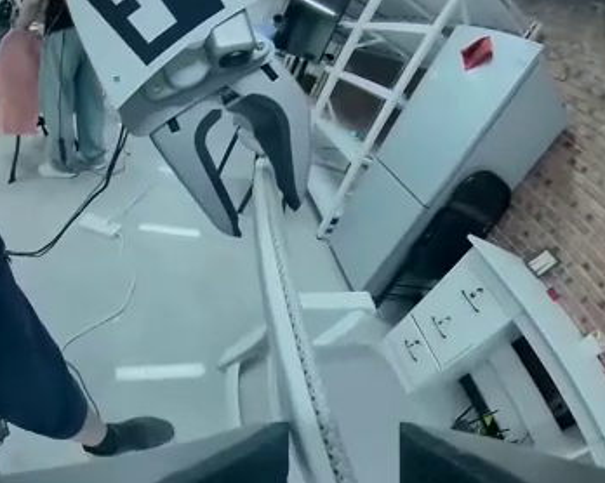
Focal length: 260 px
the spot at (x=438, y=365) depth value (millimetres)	923
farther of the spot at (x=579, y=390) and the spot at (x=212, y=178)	spot at (x=579, y=390)
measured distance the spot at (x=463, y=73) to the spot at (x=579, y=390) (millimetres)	1286
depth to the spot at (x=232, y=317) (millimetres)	1079
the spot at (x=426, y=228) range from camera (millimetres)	1191
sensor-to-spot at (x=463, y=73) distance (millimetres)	975
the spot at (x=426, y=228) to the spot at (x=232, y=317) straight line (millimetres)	985
